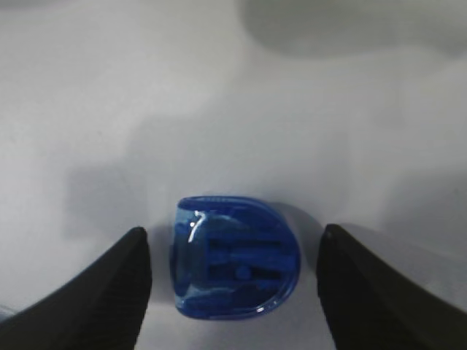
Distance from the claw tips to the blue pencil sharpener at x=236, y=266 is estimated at 1.2 cm.
